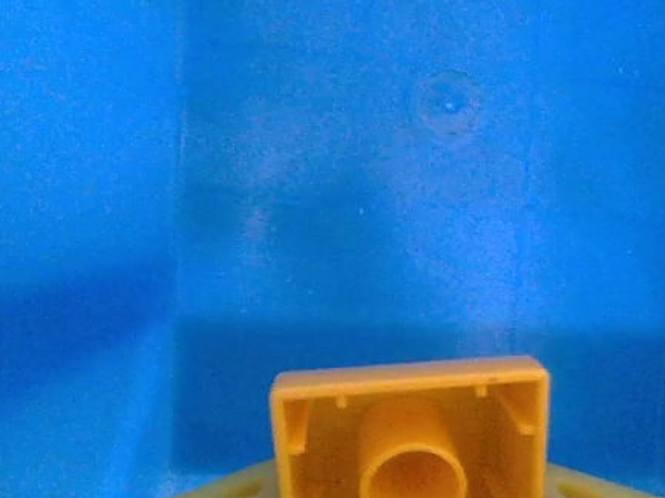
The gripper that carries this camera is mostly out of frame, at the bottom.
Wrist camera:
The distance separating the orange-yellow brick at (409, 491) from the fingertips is 1.7 centimeters.
